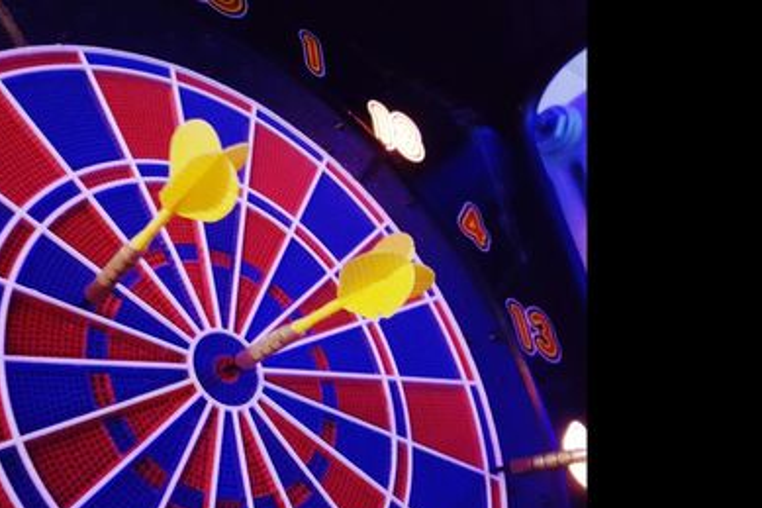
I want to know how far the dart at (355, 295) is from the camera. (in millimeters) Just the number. 434
